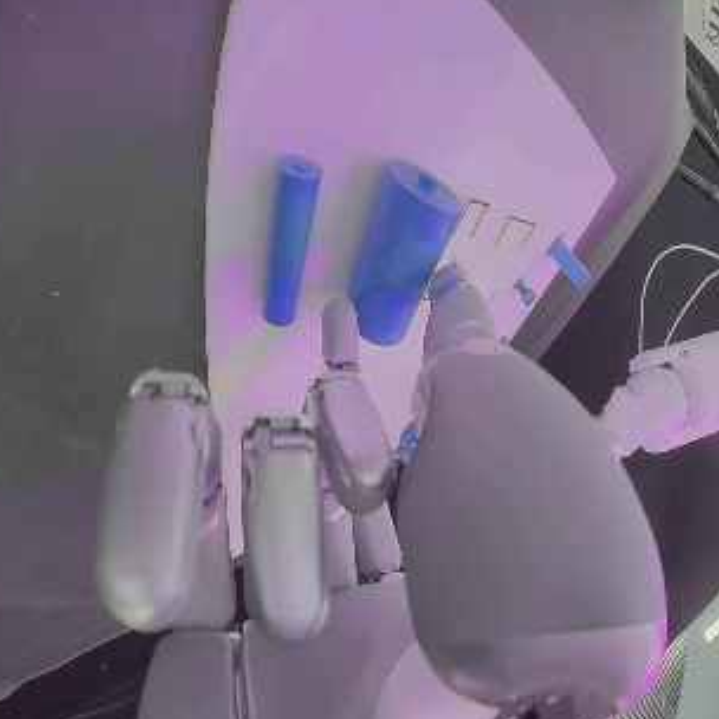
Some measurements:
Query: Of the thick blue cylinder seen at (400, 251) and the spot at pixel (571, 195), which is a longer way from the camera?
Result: spot at pixel (571, 195)
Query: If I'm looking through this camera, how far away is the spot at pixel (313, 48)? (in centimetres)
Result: 7.9
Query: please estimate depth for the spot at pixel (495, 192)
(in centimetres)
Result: 17.1
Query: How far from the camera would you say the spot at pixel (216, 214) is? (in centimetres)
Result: 9.7
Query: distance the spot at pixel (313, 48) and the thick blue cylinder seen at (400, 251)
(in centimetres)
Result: 6.4
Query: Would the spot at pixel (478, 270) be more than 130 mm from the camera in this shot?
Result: Yes.
